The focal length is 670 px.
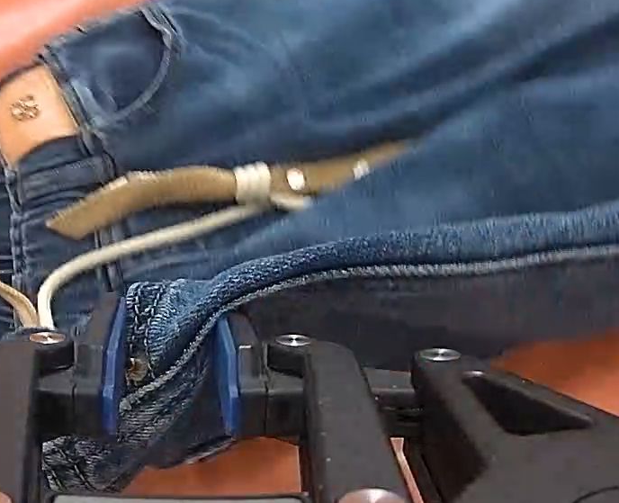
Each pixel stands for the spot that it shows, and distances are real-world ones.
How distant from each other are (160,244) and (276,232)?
57mm

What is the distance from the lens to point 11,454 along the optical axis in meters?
0.070

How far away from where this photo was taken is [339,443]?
3.17 inches

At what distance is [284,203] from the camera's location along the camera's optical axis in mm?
302

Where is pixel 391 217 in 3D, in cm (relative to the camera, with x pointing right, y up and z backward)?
(3.5, 1.4, -28.2)

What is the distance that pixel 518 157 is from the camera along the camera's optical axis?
0.291 meters

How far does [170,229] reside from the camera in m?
0.306

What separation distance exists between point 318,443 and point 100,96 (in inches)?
12.62

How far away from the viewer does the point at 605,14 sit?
0.312 metres

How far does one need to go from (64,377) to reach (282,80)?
0.256 m

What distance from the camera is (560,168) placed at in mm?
290

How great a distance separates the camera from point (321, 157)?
0.311 metres

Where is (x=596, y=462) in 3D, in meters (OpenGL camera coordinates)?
(0.035, -0.026, -0.073)

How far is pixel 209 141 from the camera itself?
32.2 cm

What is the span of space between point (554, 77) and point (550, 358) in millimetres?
141

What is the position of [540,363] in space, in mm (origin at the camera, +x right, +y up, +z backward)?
(88, -44, -243)

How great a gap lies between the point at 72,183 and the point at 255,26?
0.132 metres
